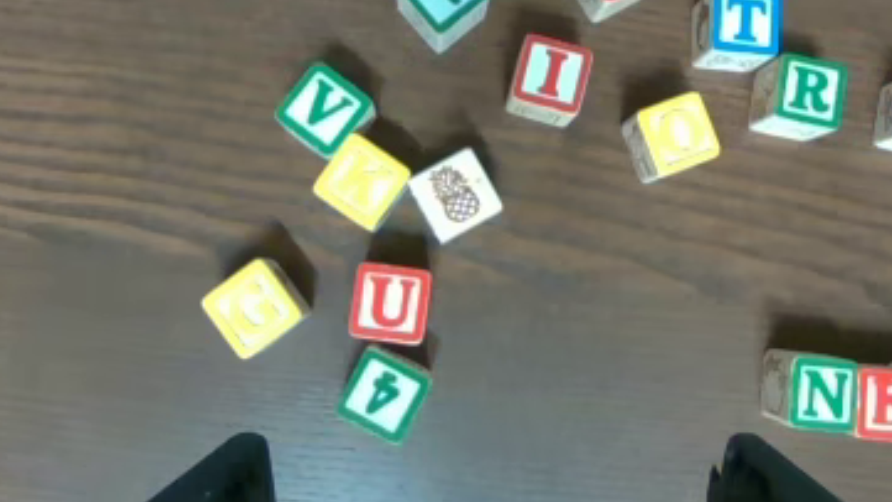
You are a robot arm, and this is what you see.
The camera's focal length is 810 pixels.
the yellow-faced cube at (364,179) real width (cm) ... 3
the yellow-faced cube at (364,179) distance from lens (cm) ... 33
